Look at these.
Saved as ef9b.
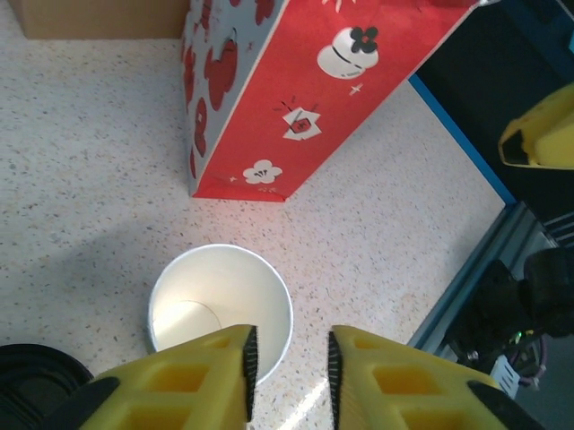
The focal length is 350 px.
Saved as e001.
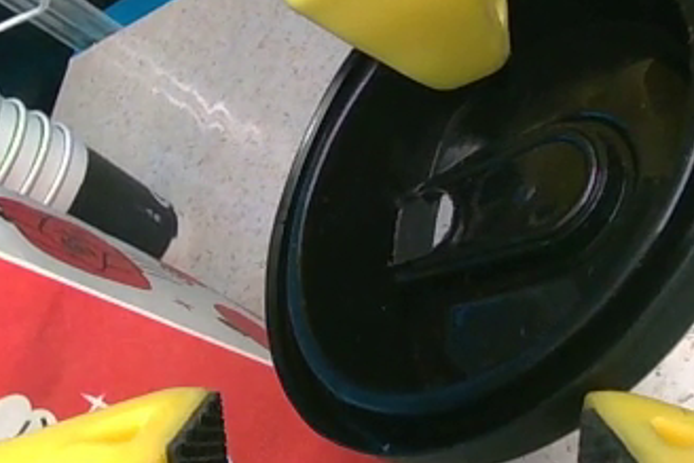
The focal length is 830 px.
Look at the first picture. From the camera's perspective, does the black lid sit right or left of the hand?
Left.
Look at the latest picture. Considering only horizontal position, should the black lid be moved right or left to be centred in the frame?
Left.
